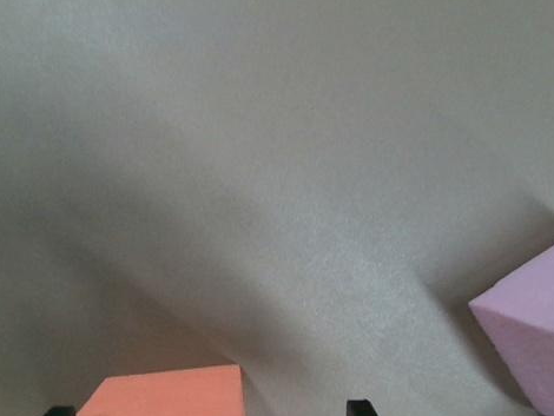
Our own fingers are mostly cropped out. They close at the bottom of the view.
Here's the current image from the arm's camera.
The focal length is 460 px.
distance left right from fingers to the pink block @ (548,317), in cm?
The lateral move that lines the hand up with the pink block @ (548,317) is 11.6 cm to the right.
